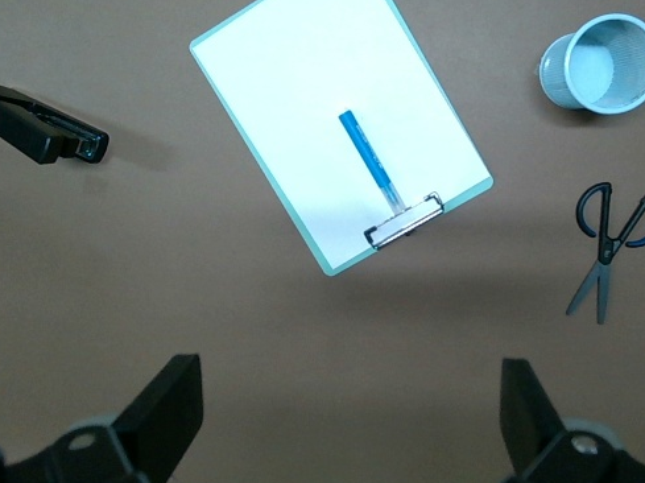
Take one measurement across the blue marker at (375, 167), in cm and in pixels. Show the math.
Real span ≈ 12.7 cm
Opposite edges: (344, 113), (401, 212)
Span in pixels = √((401 - 344)² + (212 - 113)²) = 114 px
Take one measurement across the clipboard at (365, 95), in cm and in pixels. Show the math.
Real span ≈ 22.1 cm
Opposite edges: (256, 159), (426, 61)
Span in pixels = √((426 - 256)² + (159 - 61)²) = 196 px
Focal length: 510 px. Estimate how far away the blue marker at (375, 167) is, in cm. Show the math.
Distance from the camera = focal length × real span / span in pixels = 510 × 12.7 / 114 = 56.8 cm
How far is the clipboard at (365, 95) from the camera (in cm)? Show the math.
Distance from the camera = focal length × real span / span in pixels = 510 × 22.1 / 196 = 57.5 cm
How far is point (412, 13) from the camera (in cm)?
55.8
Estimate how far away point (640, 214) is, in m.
0.569
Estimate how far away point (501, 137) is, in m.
0.570
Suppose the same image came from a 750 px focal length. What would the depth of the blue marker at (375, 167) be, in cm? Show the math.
Distance from the camera = focal length × real span / span in pixels = 750 × 12.7 / 114 = 83.6 cm
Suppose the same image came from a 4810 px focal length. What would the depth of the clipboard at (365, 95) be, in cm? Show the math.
Distance from the camera = focal length × real span / span in pixels = 4810 × 22.1 / 196 = 542.4 cm
